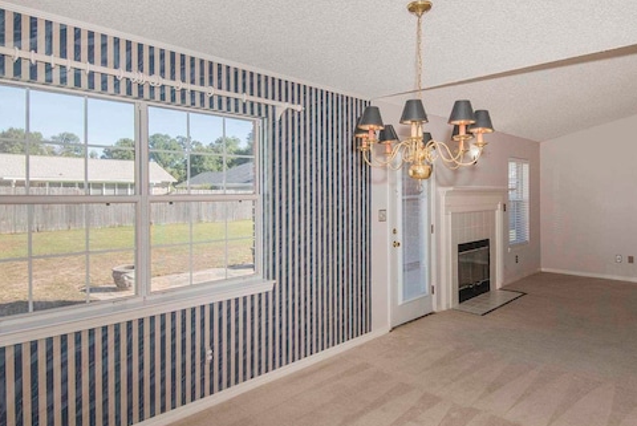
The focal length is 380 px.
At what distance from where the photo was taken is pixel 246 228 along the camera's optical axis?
3.18 m

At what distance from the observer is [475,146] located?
198 cm

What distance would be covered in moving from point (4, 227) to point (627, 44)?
416cm

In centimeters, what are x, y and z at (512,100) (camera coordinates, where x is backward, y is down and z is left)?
(-448, -140, -241)

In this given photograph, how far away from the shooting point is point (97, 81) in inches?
95.8

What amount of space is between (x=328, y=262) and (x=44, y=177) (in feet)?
7.21

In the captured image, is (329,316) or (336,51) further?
(329,316)

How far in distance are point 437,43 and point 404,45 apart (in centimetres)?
23

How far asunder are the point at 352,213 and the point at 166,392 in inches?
82.7

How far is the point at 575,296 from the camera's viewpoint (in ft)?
17.2

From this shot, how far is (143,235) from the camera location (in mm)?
2686

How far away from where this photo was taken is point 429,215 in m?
4.72

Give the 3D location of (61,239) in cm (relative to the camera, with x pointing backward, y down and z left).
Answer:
(-246, 15, 151)

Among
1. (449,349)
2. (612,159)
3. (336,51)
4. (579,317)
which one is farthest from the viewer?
(612,159)

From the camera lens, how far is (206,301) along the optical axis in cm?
287

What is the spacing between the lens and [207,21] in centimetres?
230

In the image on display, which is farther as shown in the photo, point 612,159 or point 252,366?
point 612,159

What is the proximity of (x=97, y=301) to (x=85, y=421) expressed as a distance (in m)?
0.68

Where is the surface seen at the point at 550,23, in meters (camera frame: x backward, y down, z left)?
(-2.25, -1.20, -1.46)

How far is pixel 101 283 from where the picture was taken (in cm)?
269

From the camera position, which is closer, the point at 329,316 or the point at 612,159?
the point at 329,316

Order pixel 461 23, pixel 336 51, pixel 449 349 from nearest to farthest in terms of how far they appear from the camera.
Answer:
pixel 461 23, pixel 336 51, pixel 449 349

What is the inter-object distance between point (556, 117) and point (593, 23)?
12.1 ft
